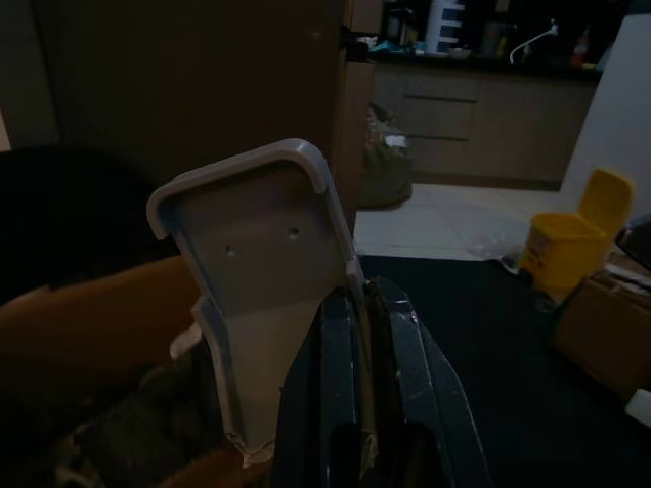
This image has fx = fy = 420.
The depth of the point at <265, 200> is 10.9 centimeters.
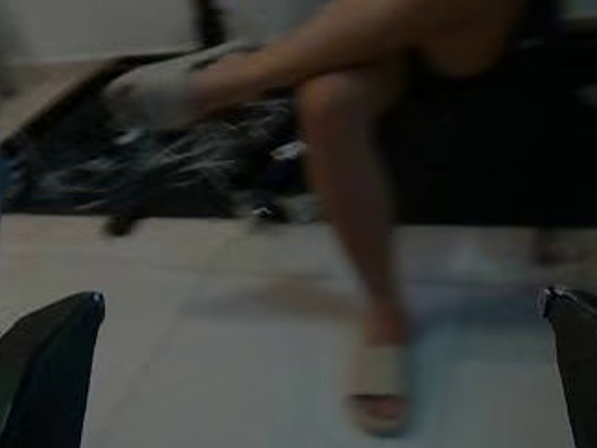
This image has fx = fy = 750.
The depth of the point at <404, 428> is 114.7 centimeters.
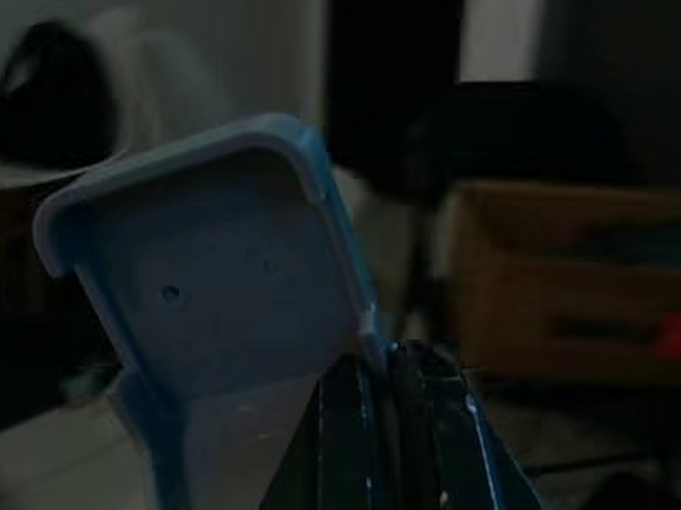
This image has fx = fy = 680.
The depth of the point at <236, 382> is 13.1 centimeters.
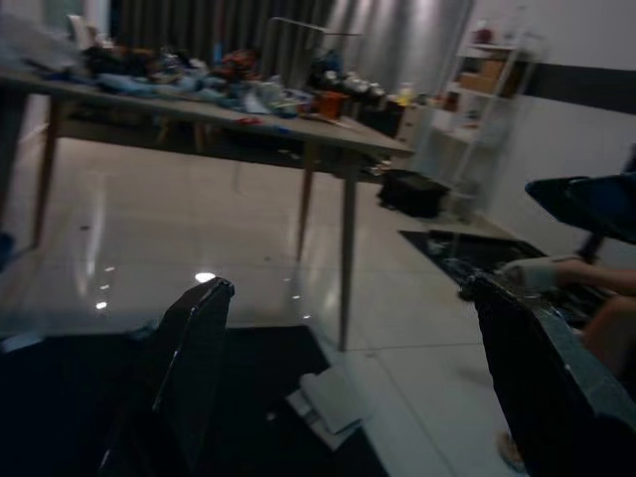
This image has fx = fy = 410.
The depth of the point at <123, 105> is 89.8 centimeters.
